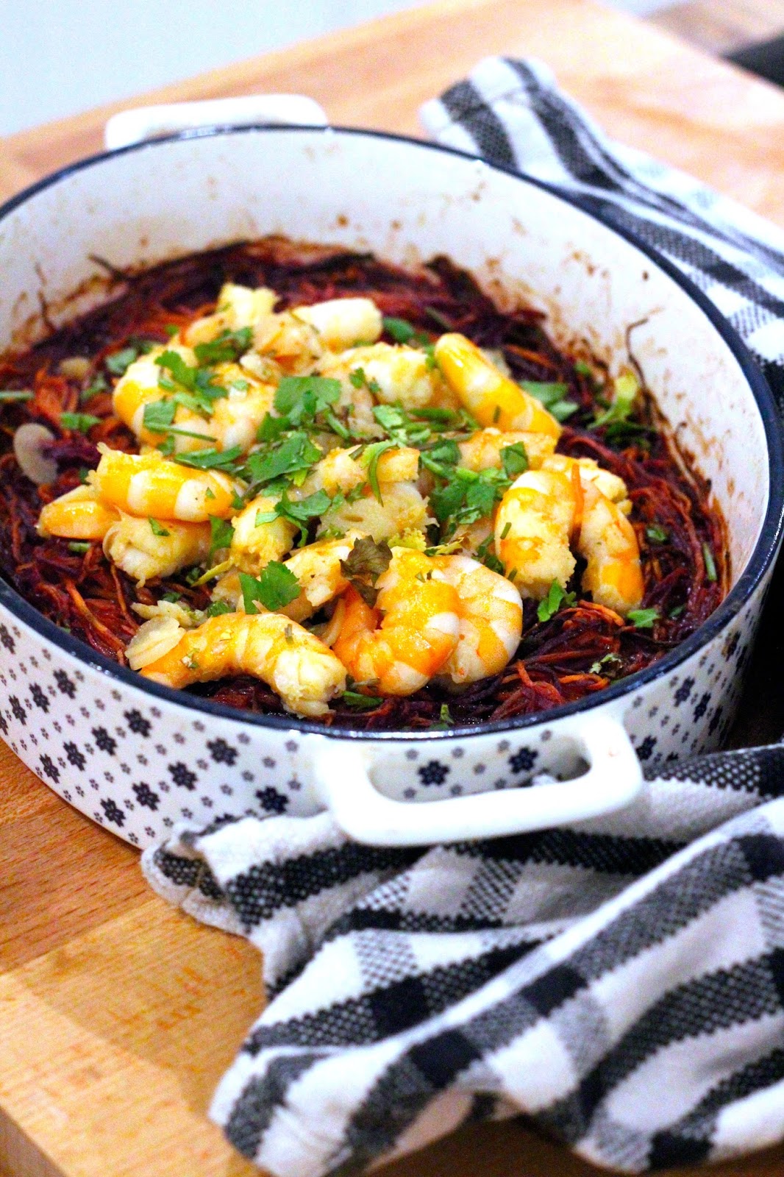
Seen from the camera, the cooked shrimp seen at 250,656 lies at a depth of 62 centimetres.
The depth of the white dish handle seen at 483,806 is 55 centimetres.
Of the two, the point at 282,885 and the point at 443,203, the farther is the point at 443,203.
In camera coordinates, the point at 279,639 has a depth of 61 centimetres.
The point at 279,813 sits 59 centimetres from the camera.
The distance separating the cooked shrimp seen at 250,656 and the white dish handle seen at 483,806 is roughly 10 centimetres.
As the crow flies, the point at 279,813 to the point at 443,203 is 32 centimetres.
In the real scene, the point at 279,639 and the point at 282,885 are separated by 8 centimetres, point to point.
